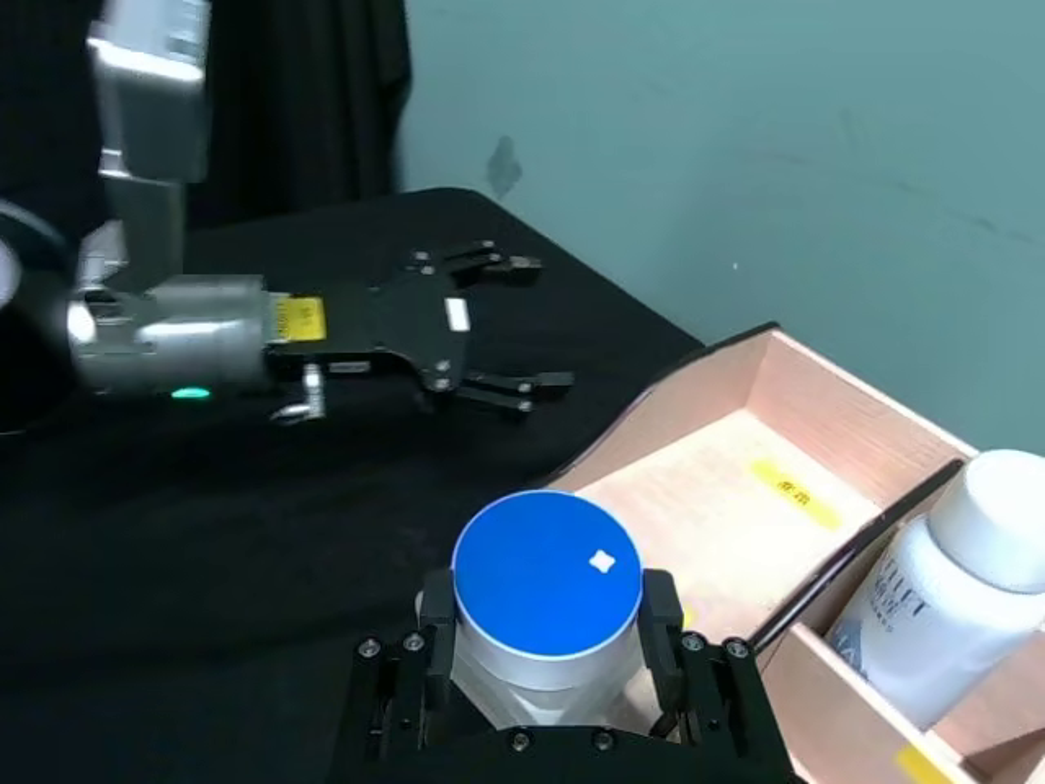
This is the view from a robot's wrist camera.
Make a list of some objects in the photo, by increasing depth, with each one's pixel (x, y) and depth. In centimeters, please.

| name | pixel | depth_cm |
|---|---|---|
| white plastic bottle | [960, 587] | 18.7 |
| wooden box | [756, 461] | 33.6 |

